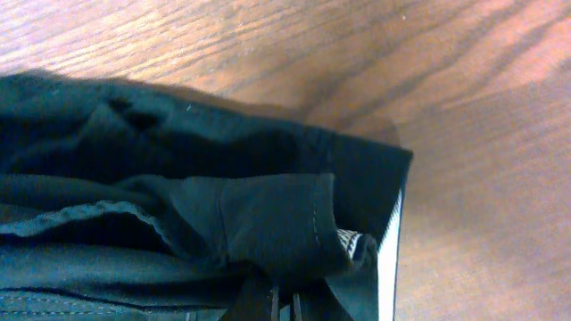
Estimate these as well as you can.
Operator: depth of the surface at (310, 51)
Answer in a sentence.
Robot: From the viewpoint of this photo, the surface at (310, 51) is 18.0 centimeters away.
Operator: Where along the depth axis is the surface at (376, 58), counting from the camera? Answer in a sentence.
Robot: Along the camera's viewing axis, the surface at (376, 58) is 17.5 centimeters out.
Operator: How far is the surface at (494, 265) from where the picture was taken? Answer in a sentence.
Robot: From the viewpoint of this photo, the surface at (494, 265) is 15.7 centimeters away.
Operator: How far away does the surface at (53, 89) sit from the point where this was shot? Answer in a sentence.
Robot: From the look of it, the surface at (53, 89) is 19.6 centimeters from the camera.
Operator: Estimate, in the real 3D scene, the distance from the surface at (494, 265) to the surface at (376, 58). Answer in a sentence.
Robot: The real-world distance between the surface at (494, 265) and the surface at (376, 58) is approximately 13.5 centimeters.
